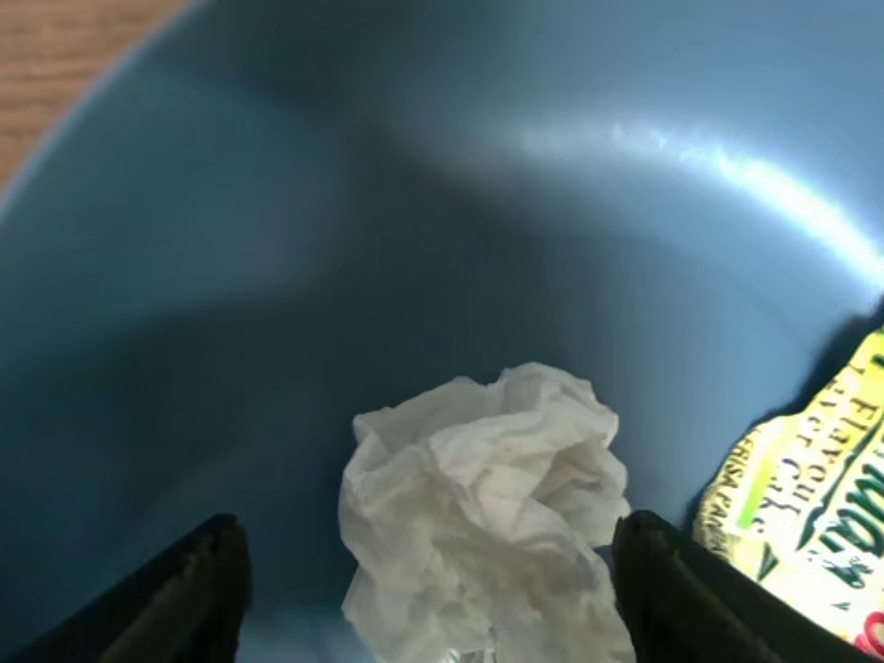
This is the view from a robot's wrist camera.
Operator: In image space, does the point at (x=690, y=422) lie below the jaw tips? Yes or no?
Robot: No
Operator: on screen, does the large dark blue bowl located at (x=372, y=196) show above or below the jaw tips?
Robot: Above
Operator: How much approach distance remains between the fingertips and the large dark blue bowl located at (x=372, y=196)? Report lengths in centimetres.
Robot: 4.4 cm
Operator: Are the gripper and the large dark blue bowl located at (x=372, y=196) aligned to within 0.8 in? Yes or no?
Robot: No
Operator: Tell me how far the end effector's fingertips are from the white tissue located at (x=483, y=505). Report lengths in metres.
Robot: 0.012 m
